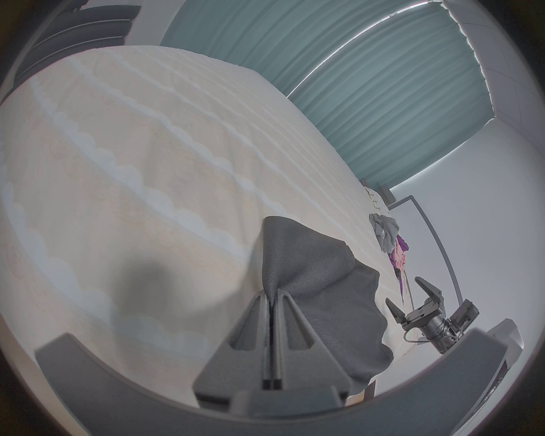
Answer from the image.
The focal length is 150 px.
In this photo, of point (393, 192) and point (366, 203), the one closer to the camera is point (366, 203).
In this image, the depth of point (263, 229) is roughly 15cm.
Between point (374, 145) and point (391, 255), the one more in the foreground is point (391, 255).
